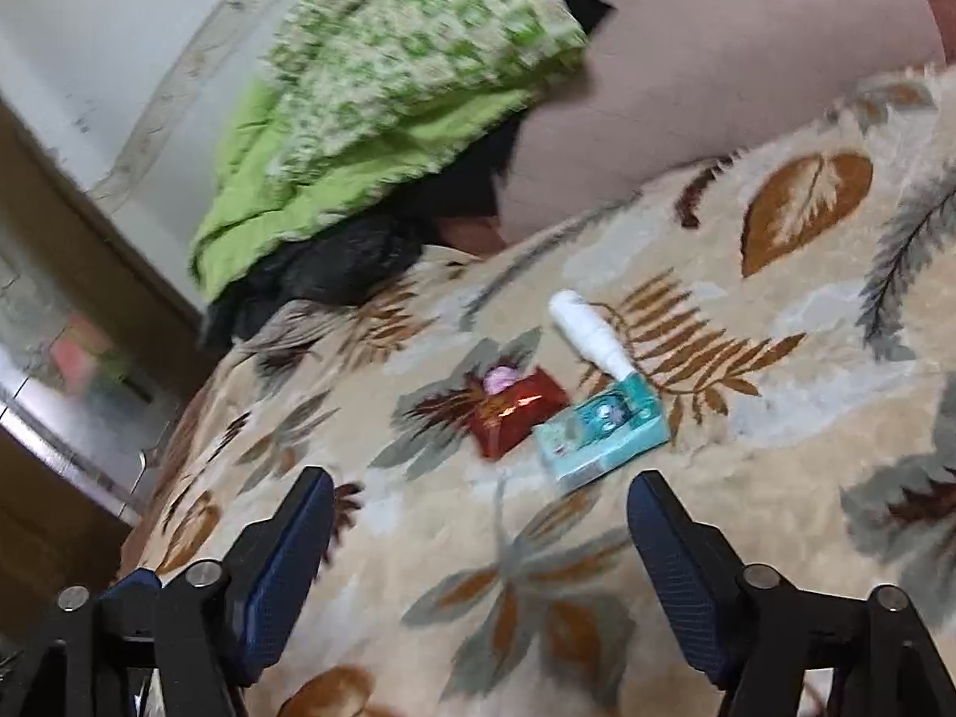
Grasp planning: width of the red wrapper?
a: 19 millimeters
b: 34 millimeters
b
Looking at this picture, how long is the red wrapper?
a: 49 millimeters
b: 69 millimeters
b
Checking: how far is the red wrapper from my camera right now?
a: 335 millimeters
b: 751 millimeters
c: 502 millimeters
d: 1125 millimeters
a
